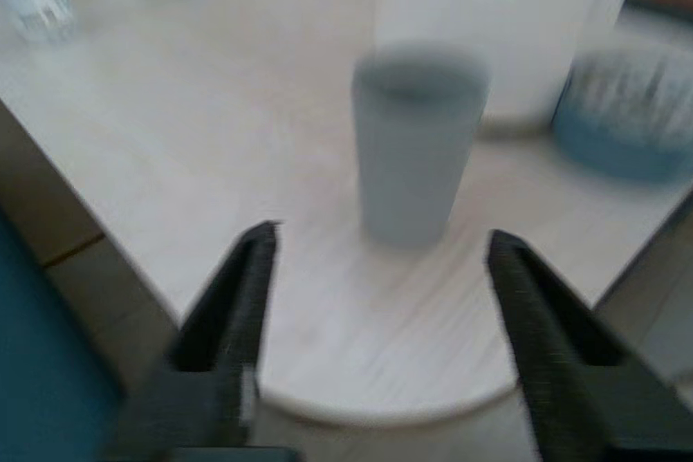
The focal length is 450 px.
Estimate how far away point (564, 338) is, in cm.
8.6
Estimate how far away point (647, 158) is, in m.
0.334
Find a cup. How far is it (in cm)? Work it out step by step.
Pixel: (418, 84)
Opposite edges: (357, 146), (470, 146)
Span in the image = 470 - 357 = 113 px
True span ≈ 6.5 cm
Depth = focal length · true span / span in the image = 450 · 6.5 / 113 = 25.9 cm
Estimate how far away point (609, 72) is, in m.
0.372
